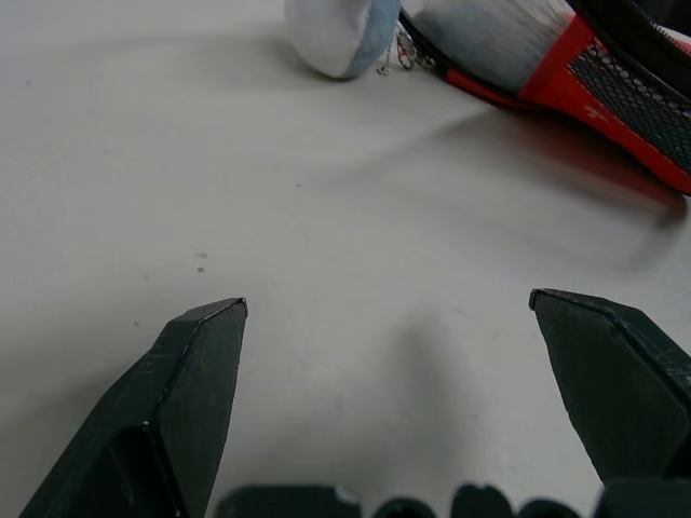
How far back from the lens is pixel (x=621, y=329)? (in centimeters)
I'd say 7.3 cm.
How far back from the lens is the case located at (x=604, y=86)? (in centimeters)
I'd say 18.5 cm.
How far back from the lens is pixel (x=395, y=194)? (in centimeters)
I'd say 18.8 cm.
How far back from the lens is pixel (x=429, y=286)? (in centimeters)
I'd say 15.4 cm.
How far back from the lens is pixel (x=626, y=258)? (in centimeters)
I'd say 19.2 cm.
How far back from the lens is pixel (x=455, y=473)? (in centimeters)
I'd say 11.0 cm.
